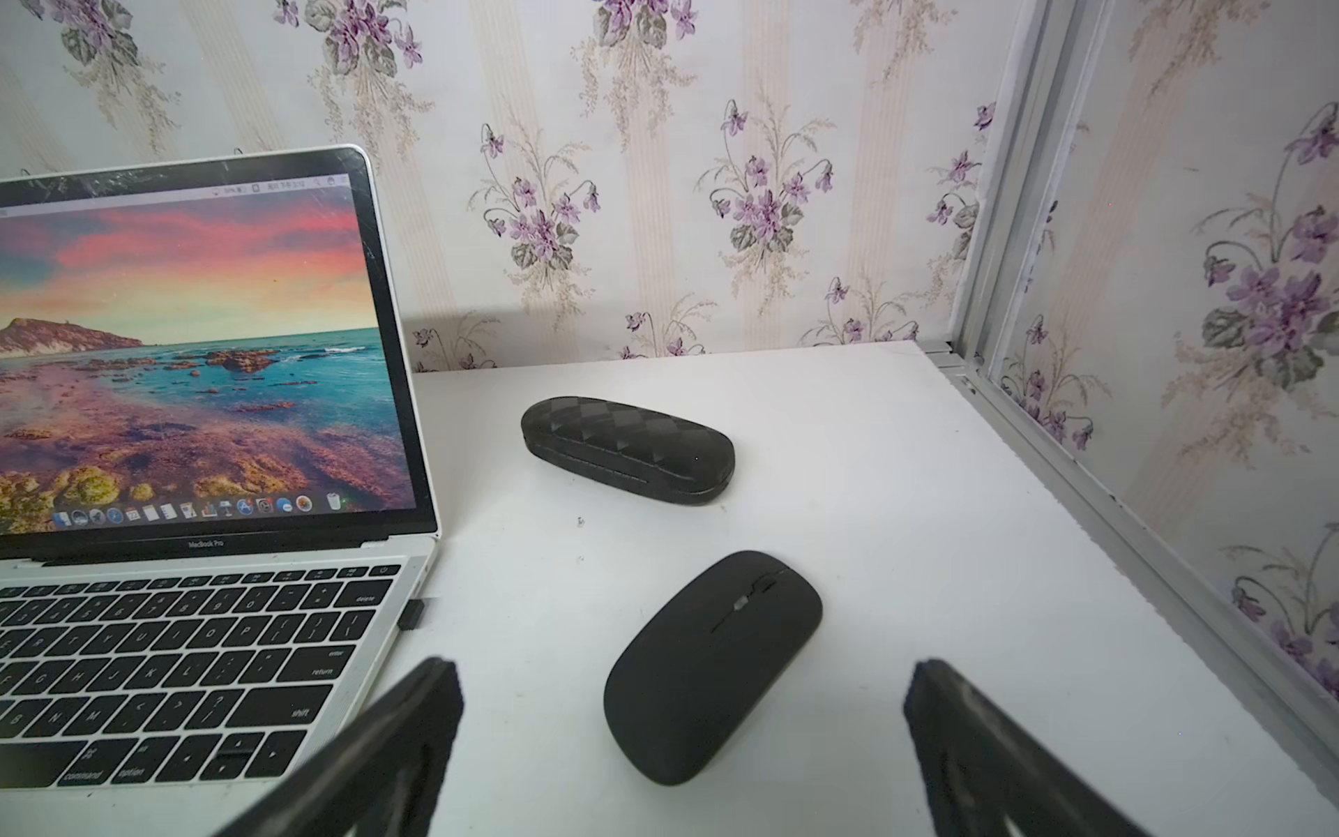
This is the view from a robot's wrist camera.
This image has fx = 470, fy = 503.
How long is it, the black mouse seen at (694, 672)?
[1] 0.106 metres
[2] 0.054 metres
[1] 0.106 metres
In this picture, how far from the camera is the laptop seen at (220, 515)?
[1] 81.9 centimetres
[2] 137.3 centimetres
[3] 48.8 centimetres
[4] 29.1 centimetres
[4] 29.1 centimetres
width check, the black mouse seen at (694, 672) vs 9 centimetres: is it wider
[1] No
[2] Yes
[1] No
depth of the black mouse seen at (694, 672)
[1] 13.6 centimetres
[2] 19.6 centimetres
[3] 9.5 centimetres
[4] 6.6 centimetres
[2] 19.6 centimetres
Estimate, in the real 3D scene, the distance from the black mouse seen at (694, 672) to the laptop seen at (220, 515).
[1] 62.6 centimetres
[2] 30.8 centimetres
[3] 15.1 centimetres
[2] 30.8 centimetres
